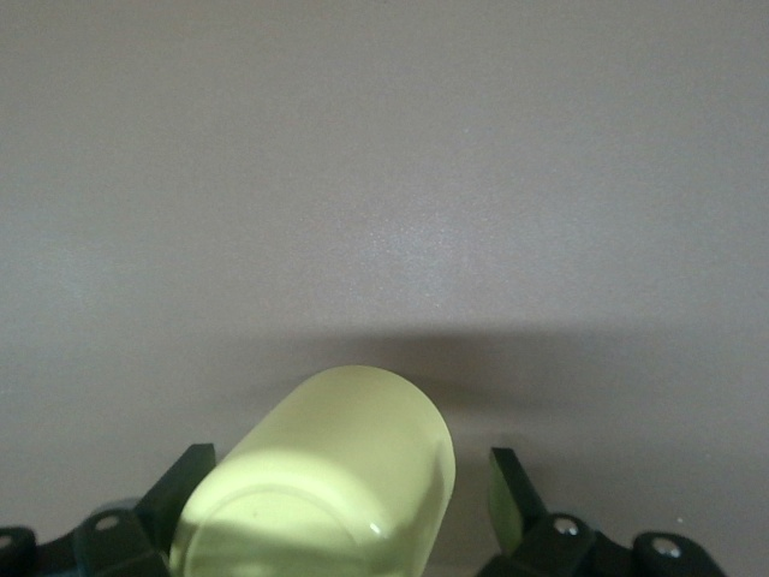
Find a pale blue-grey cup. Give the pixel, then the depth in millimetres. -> I can't see the pale blue-grey cup here.
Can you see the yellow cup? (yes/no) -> yes
